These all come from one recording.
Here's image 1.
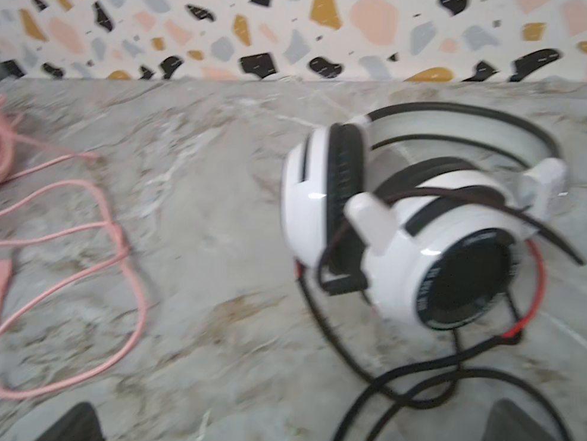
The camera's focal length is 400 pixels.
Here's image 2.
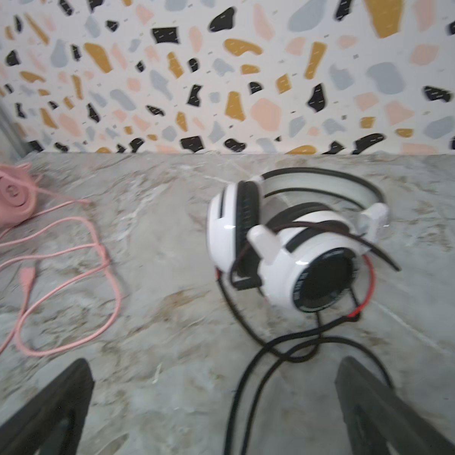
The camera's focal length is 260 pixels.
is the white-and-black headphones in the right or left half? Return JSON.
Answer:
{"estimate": "right"}
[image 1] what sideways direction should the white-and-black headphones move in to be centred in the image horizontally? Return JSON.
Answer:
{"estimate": "left"}
